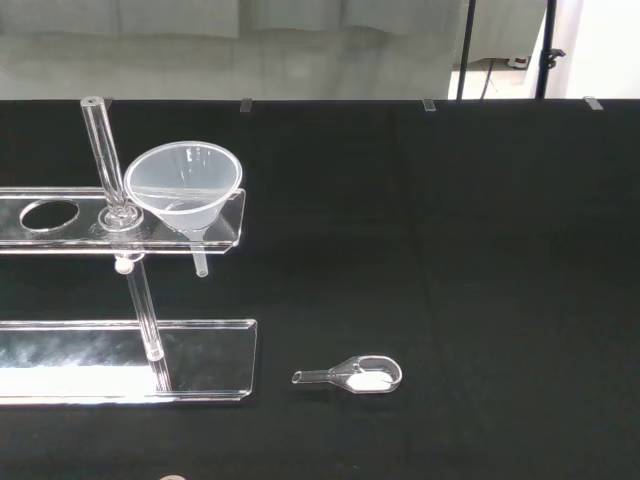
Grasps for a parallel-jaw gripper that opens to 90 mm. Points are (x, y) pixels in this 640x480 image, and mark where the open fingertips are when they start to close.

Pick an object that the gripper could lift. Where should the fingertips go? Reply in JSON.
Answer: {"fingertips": [[366, 389], [372, 353]]}

